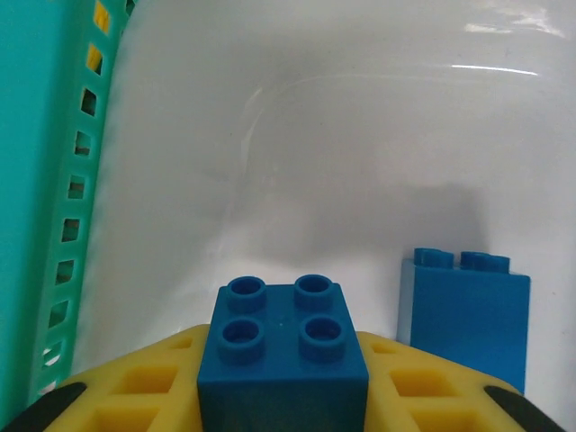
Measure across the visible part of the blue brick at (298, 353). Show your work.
Actual span ≈ 3.1 cm
Edges: (203, 353), (361, 353)
Apparent span = 361 - 203 = 158 px
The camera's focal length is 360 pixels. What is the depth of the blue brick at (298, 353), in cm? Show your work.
Distance from the camera = focal length · actual span / apparent span = 360 · 3.1 / 158 = 7.1 cm
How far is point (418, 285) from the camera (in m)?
0.106
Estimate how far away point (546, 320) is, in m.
0.124
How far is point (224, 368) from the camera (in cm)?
6.4
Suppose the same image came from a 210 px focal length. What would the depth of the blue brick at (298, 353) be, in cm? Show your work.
Distance from the camera = focal length · actual span / apparent span = 210 · 3.1 / 158 = 4.1 cm
